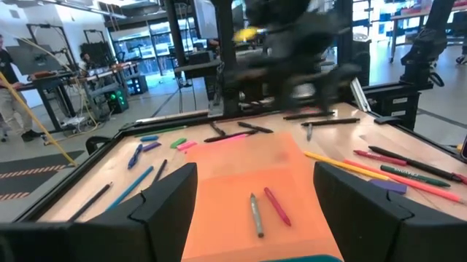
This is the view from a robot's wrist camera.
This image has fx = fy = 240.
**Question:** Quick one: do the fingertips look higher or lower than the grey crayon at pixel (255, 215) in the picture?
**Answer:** The fingertips are higher in the picture.

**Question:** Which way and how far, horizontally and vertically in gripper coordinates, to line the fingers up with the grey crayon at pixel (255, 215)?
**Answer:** Move 0.017 m right and 0.170 m down.

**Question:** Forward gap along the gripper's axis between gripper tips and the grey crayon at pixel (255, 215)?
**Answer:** Around 0.179 m forward.

